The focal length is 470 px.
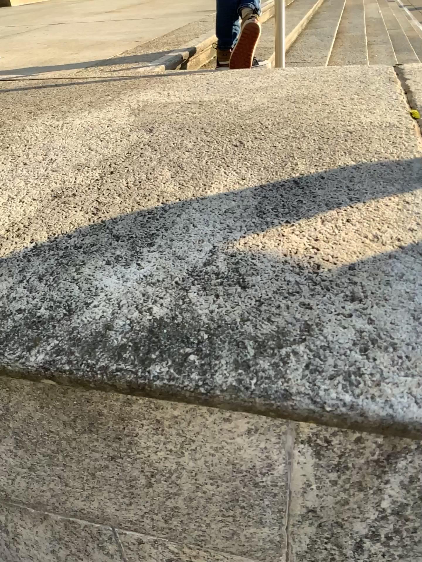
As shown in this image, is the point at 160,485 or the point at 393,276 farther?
the point at 160,485

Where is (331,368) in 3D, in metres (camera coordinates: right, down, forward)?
(0.11, 0.09, 0.43)

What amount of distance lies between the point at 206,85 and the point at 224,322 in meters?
1.11

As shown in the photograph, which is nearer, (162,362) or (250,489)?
(162,362)

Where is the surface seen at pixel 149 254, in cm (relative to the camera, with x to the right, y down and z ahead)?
(-8, -3, 61)

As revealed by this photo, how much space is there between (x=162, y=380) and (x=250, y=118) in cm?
74

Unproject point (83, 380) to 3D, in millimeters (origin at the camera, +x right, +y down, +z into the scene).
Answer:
(-125, 103, 459)

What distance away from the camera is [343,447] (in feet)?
1.96

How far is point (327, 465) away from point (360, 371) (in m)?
0.27

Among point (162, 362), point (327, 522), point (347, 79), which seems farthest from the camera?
point (347, 79)

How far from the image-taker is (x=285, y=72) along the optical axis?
150 centimetres

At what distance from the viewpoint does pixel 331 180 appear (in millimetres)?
733

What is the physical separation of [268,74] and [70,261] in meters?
1.14

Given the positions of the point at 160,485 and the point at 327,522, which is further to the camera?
the point at 160,485

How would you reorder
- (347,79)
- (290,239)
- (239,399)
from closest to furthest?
1. (239,399)
2. (290,239)
3. (347,79)

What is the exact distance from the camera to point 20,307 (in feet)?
1.82

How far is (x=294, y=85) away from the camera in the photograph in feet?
4.26

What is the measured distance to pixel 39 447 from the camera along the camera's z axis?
2.61 feet

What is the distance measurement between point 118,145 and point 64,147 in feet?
0.40

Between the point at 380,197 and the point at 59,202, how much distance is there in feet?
1.64

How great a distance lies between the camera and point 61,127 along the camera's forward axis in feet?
3.59

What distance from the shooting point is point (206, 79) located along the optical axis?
1497mm

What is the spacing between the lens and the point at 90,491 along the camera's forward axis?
2.75ft
